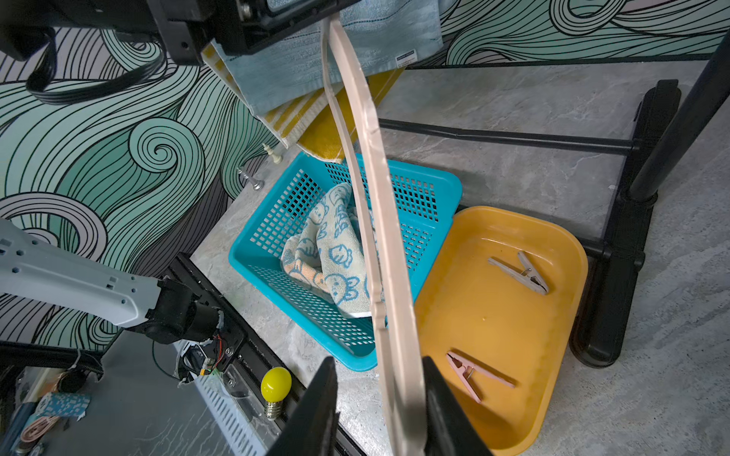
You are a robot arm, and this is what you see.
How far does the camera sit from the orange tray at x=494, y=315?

34.7 cm

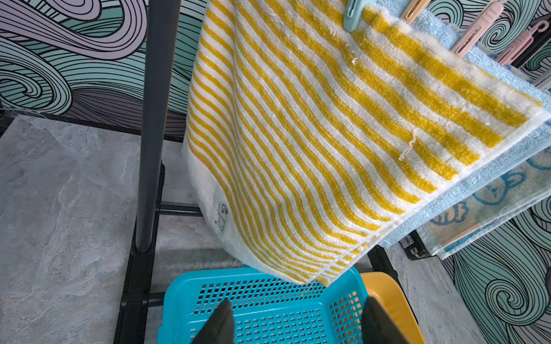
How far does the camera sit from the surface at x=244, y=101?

30.4 cm

